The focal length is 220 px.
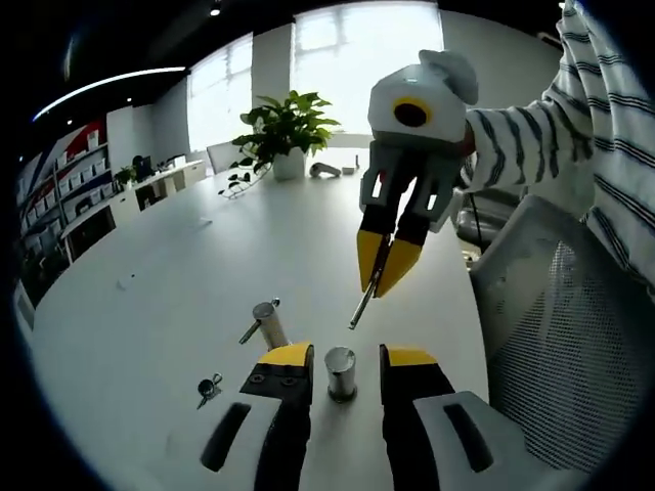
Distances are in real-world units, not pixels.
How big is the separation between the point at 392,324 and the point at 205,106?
4.227 meters

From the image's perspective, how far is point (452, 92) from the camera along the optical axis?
4.02 inches

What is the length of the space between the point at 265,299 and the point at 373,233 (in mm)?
173

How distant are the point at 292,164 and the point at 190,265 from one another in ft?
1.911

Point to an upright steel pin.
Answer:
(340, 373)

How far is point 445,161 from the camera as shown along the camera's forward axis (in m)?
0.152

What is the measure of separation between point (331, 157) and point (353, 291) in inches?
47.78

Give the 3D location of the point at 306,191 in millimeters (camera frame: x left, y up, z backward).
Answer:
(111, 180, -650)

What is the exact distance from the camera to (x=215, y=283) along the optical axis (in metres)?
0.282

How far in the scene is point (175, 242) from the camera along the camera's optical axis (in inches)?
15.38

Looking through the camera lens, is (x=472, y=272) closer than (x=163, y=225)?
Yes

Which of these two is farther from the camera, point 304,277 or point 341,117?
point 341,117

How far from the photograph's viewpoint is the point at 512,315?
21.9 cm

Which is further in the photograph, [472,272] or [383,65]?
[383,65]

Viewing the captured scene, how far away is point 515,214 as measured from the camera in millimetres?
232

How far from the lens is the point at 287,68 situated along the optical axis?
189.0cm

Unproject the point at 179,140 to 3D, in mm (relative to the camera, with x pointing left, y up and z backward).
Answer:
(3284, 2204, -3018)

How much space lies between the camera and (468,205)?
1246 mm
